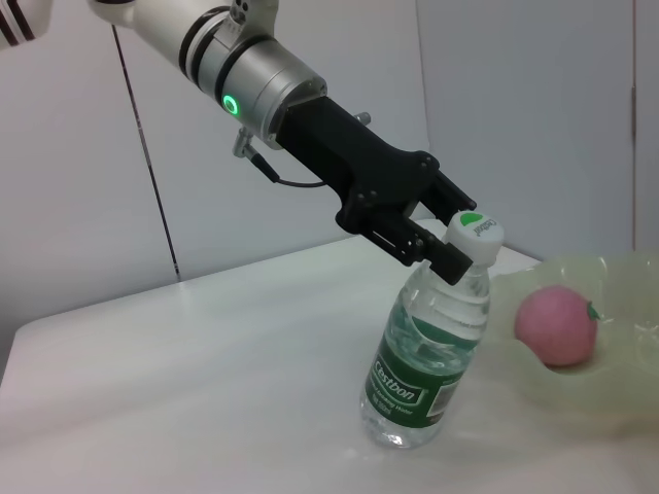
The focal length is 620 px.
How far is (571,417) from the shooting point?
18.00 inches

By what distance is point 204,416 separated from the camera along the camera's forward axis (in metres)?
0.532

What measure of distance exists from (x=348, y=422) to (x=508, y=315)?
0.170 metres

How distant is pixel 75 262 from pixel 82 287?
35mm

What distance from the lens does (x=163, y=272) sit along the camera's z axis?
86.3cm

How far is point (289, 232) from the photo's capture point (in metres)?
0.910

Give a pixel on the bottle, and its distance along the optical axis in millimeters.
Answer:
(427, 361), 407 millimeters

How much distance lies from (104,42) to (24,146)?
15.9cm

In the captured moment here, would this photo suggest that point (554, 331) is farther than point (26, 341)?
No

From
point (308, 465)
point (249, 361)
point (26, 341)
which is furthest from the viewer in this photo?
point (26, 341)

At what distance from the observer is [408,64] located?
89.2cm

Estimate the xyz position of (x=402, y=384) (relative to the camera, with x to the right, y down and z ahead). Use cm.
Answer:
(4.4, 9.1, 42.0)

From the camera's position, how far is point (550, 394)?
1.432 ft

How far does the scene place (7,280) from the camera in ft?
2.609

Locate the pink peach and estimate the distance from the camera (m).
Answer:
(556, 326), 0.493 m

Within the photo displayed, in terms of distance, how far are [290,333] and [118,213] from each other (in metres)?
0.316

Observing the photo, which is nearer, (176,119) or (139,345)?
(139,345)

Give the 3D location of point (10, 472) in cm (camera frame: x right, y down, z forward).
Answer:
(-25.7, 17.7, 49.5)

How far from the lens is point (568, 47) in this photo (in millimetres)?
611
